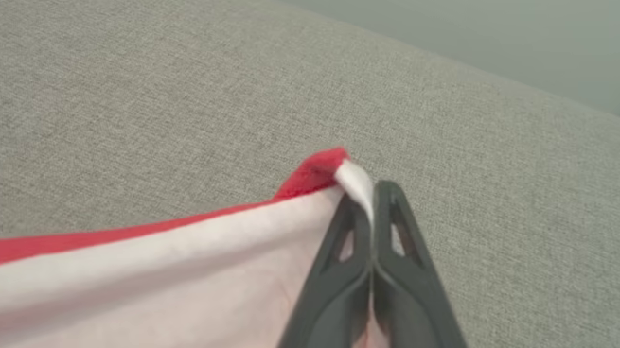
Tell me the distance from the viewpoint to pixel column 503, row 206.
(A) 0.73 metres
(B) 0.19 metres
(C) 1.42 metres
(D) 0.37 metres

B

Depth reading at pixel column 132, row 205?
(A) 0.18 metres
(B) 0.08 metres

A

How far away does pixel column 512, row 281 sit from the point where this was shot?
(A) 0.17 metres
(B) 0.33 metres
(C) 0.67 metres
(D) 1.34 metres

A

